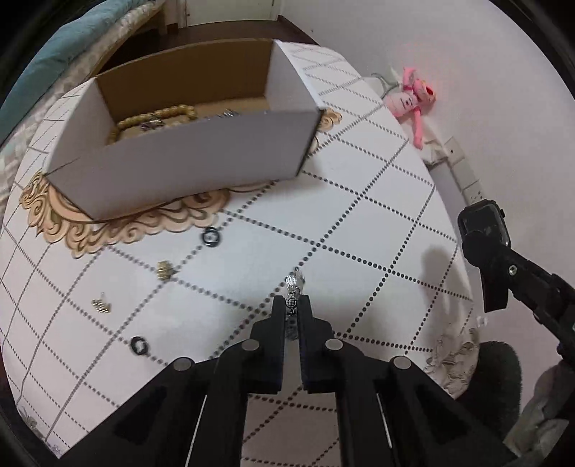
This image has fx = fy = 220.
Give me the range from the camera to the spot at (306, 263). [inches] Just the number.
5.9
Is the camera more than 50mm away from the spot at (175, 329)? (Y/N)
Y
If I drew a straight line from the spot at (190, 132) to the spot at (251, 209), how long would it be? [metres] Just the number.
0.073
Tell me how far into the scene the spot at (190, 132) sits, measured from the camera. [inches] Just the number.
3.7
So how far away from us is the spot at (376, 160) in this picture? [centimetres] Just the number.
19.7
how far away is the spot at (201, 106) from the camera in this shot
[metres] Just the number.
0.176
